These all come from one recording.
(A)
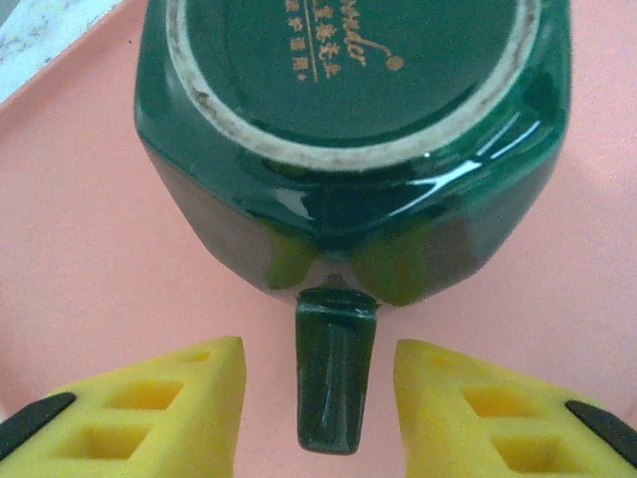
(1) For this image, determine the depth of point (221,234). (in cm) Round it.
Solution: 6 centimetres
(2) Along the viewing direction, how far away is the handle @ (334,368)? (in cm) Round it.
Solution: 8 centimetres
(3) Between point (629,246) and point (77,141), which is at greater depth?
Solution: point (77,141)
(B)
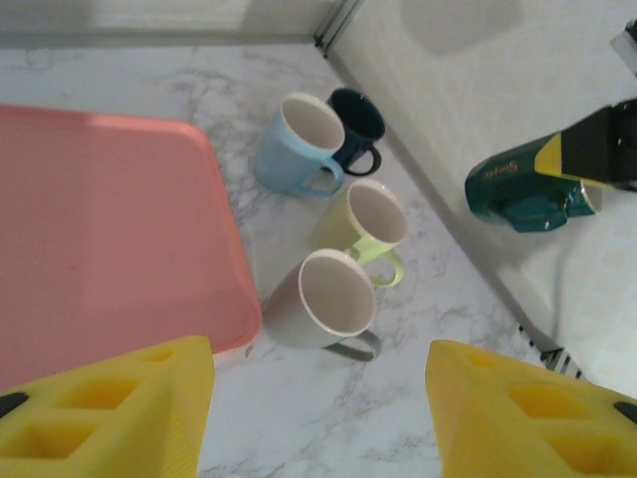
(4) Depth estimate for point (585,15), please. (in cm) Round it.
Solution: 50 centimetres
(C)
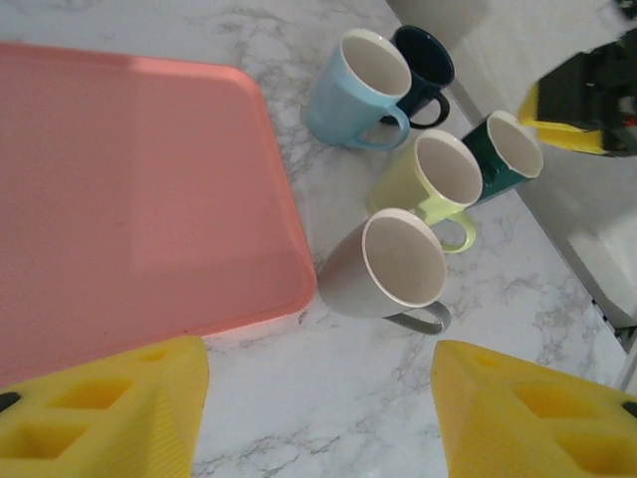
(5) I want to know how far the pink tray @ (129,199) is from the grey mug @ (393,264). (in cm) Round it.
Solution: 23 centimetres
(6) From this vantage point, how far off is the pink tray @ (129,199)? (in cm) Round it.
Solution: 32 centimetres
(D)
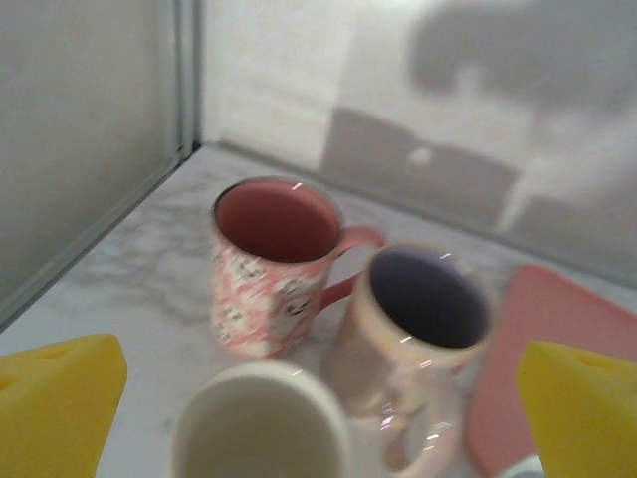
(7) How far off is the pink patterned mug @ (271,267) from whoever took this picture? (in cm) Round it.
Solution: 23 centimetres
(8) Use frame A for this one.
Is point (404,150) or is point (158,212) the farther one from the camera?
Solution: point (158,212)
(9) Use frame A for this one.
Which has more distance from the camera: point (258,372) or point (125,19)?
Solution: point (125,19)
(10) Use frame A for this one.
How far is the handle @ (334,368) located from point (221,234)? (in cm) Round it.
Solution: 3 centimetres
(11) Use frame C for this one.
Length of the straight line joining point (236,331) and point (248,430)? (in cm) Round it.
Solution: 8 centimetres
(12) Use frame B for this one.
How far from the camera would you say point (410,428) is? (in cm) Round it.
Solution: 44 centimetres
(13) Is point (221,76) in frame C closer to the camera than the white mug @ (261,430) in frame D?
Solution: nope
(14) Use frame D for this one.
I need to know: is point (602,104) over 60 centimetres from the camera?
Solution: nope
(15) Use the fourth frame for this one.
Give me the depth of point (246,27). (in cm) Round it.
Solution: 45 centimetres
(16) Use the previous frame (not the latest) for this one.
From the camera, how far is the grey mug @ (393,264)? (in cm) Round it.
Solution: 34 centimetres
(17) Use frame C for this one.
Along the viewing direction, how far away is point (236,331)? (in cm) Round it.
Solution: 32 centimetres
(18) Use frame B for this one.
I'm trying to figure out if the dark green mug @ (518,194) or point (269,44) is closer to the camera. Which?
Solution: the dark green mug @ (518,194)
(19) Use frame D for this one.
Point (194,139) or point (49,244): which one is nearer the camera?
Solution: point (49,244)
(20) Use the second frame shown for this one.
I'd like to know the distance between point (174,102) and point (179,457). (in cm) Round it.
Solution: 48 centimetres
